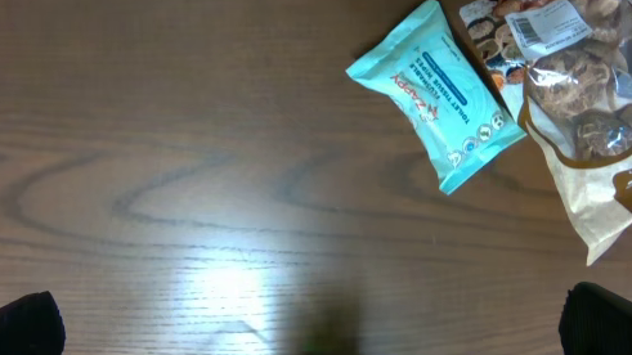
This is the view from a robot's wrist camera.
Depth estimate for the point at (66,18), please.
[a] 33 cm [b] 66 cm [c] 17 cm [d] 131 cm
[a] 33 cm
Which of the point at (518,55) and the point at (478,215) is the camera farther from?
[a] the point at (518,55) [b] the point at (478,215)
[b] the point at (478,215)
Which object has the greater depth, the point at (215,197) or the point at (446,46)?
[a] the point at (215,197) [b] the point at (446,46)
[a] the point at (215,197)
